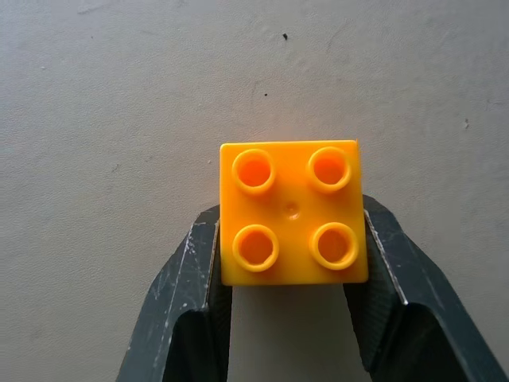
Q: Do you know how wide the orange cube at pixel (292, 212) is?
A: 3.4 cm
